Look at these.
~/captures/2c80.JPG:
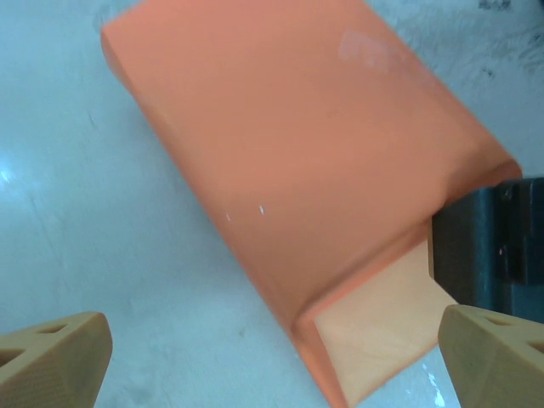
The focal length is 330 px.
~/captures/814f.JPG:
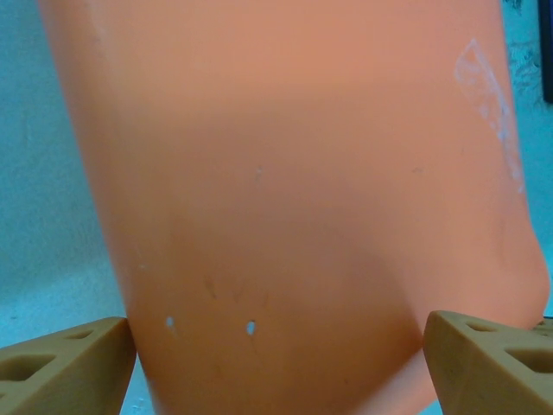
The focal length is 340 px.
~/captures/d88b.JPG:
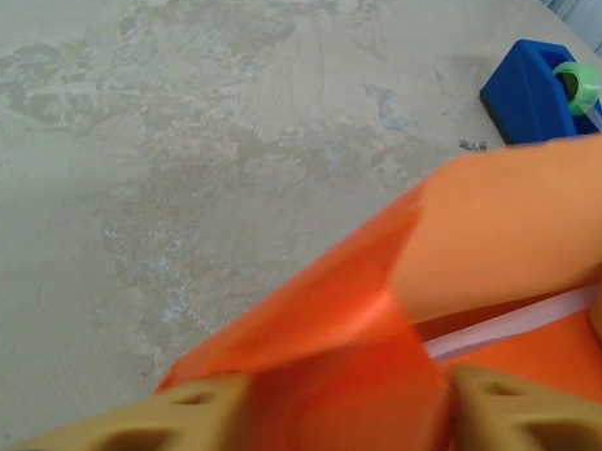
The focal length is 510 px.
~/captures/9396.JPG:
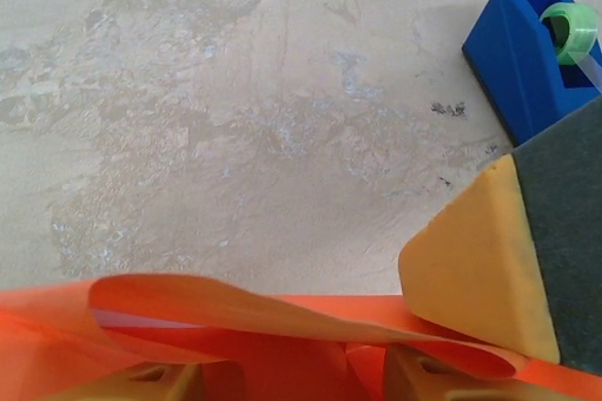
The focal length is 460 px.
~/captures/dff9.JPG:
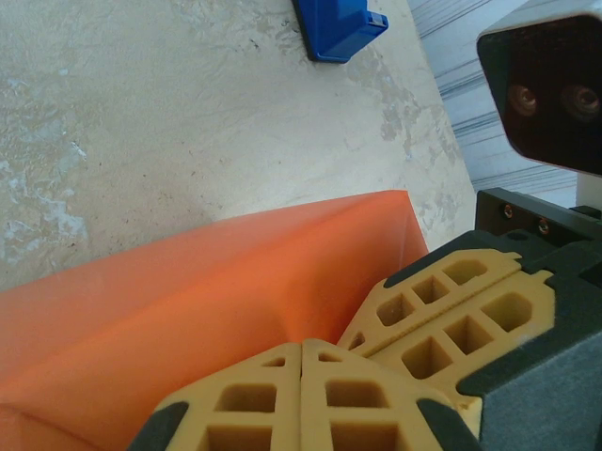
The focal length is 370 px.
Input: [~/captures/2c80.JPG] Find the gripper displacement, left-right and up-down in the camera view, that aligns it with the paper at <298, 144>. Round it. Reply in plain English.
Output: Slide 1 inch right and 1 inch up.
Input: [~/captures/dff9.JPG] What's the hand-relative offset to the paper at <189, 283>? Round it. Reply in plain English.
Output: 1 inch left, 1 inch up and 0 inches forward to reach the paper at <189, 283>.
